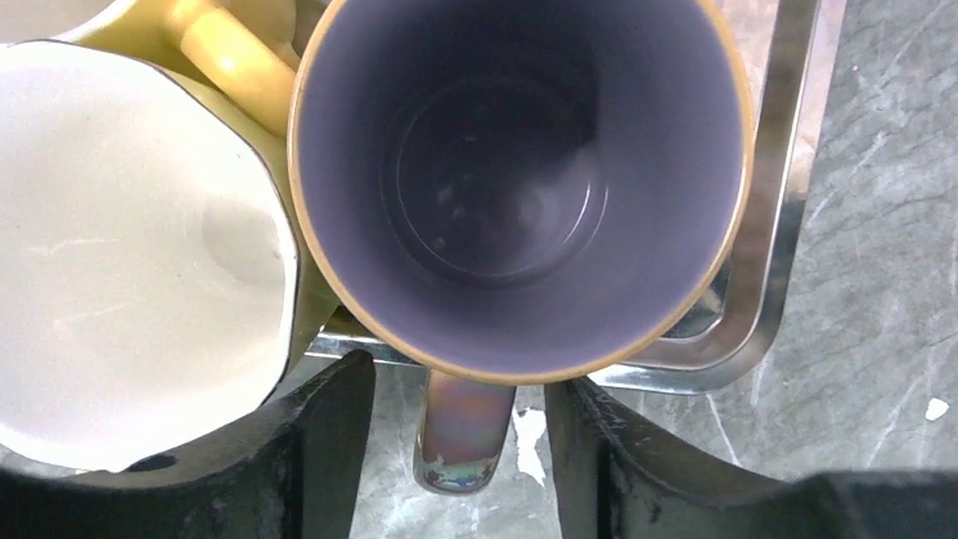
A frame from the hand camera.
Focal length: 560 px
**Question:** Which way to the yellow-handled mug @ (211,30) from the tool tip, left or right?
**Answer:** Left.

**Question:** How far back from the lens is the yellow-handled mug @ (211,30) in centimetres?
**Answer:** 11.7 centimetres.

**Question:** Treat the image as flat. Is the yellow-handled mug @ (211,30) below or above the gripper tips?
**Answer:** Above.

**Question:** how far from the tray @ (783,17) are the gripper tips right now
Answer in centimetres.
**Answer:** 18.2 centimetres.

